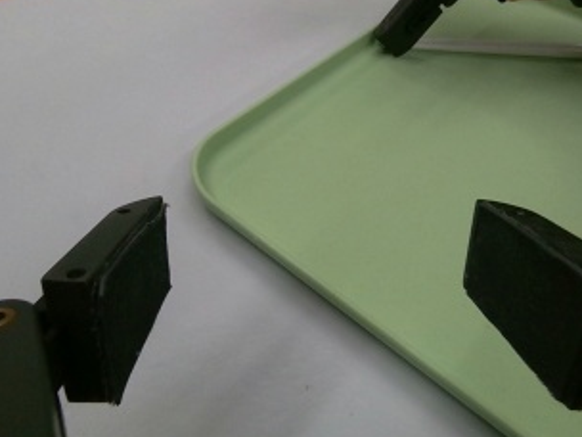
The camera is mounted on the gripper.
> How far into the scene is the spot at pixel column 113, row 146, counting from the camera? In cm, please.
22.2 cm
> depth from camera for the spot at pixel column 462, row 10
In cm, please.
35.9 cm
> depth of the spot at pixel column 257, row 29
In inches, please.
12.2 in
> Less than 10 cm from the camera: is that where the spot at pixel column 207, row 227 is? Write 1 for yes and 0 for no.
0
